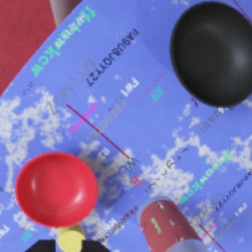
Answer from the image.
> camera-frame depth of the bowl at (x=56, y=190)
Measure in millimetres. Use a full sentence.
The estimated depth of the bowl at (x=56, y=190) from the camera is 349 mm.
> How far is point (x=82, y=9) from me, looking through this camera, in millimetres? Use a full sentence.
In this image, the depth of point (x=82, y=9) is roughly 318 mm.
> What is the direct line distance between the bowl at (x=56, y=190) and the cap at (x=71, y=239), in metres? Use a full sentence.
The 3D distance between the bowl at (x=56, y=190) and the cap at (x=71, y=239) comes to 0.072 m.
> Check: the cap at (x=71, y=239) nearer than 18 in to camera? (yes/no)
yes
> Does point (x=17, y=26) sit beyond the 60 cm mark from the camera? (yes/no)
yes
